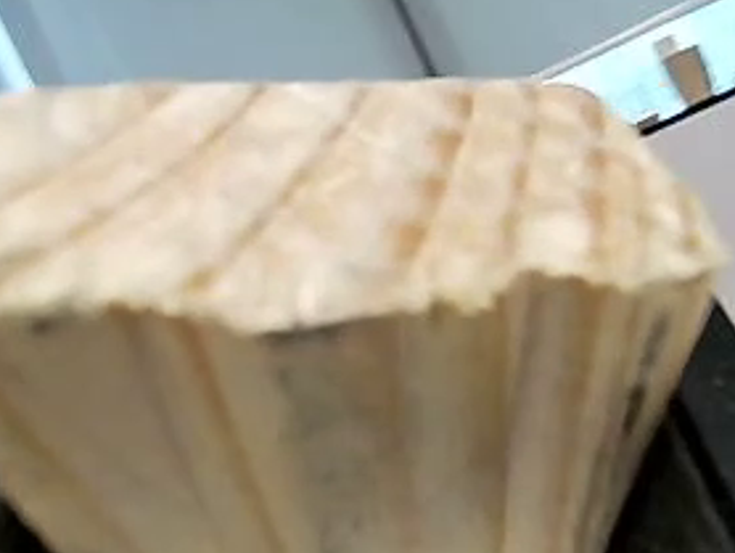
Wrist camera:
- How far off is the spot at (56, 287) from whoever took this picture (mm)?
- Somewhere near 50 mm.
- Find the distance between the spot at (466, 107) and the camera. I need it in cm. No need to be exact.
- 7 cm, roughly.
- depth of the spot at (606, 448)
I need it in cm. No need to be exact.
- It's roughly 6 cm from the lens.
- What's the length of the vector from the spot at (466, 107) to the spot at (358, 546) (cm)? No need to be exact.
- It comes to 4 cm.
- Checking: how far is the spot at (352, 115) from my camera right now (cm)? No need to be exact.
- Estimated at 6 cm.
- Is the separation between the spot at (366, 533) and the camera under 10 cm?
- yes
